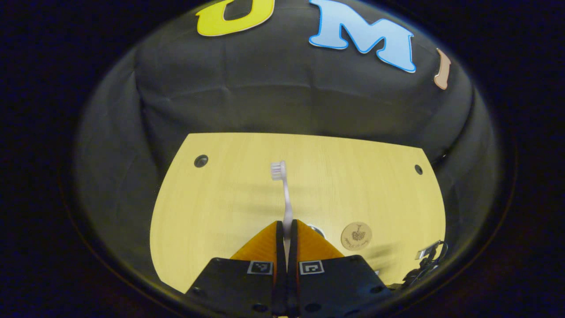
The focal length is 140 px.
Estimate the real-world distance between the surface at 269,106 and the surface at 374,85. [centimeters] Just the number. 40
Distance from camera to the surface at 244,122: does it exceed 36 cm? yes
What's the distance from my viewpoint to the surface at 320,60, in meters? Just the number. 0.32
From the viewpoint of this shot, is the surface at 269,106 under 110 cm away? yes
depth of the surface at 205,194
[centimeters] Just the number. 37
